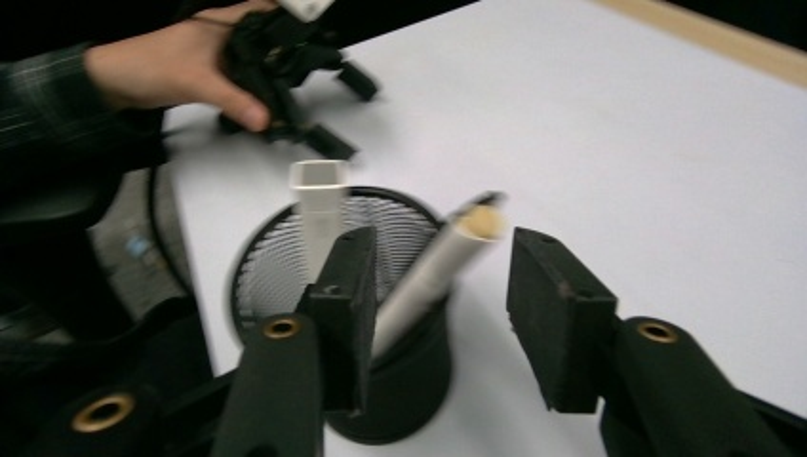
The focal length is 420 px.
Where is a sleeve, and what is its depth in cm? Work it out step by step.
Location: (63, 128)
Edge pixels: (55, 52), (85, 158)
Apparent span = √((85 - 55)² + (158 - 52)²) = 110 px
Actual span ≈ 8.1 cm
Distance = focal length × actual span / apparent span = 420 × 8.1 / 110 = 30.9 cm
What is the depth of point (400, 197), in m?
0.182
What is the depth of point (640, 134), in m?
0.333
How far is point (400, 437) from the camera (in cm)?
20.5
